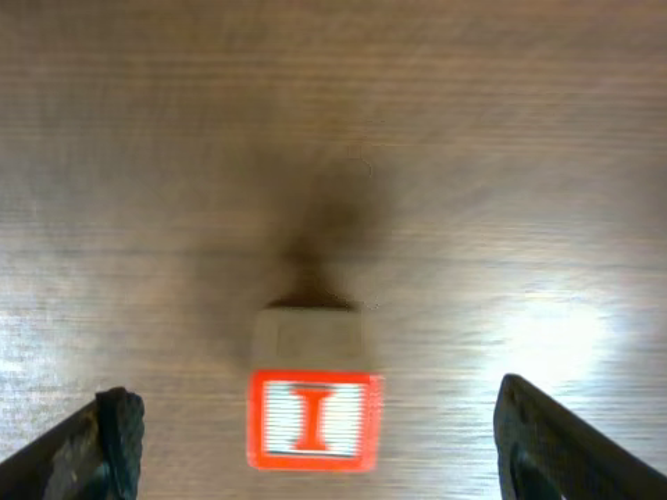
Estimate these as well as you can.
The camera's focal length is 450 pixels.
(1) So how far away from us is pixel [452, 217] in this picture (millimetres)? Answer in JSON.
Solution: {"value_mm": 118}
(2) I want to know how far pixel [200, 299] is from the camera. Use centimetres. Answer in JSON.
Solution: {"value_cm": 12.2}
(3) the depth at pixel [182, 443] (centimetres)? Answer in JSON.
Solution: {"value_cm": 13.8}
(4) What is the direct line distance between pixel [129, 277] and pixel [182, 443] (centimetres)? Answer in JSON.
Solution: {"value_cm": 5.7}
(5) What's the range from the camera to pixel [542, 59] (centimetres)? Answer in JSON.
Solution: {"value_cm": 10.6}
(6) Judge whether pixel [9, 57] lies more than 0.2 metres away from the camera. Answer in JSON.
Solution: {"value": false}
